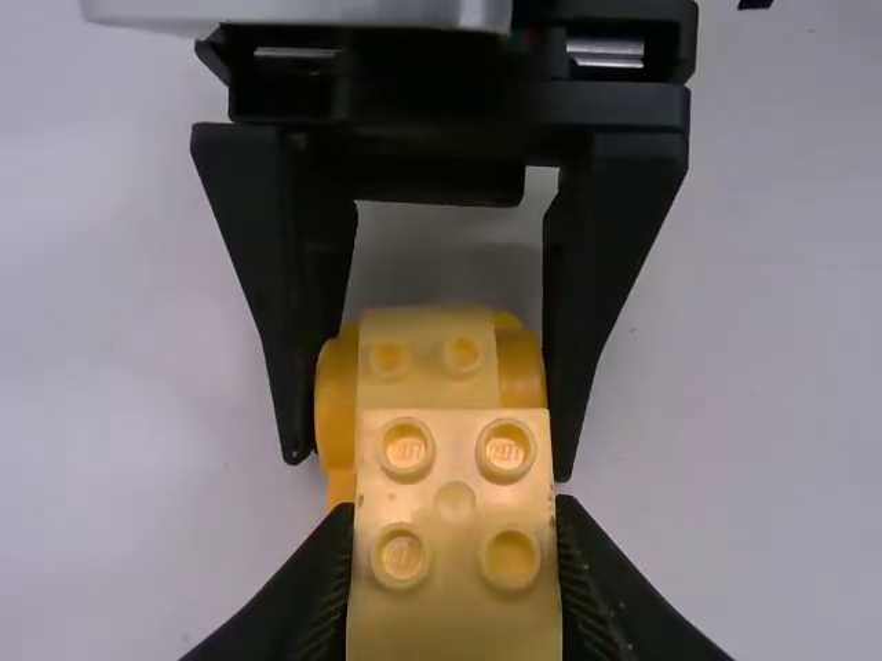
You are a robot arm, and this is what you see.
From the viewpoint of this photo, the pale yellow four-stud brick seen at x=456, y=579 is 0.082 m away.
